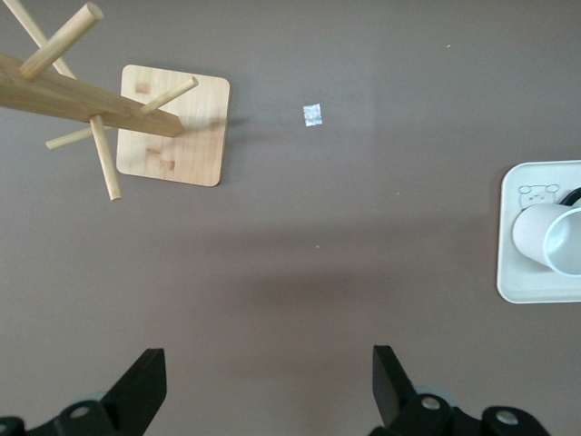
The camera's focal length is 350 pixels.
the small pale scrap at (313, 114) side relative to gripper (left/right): right
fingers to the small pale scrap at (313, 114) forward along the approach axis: 0.37m
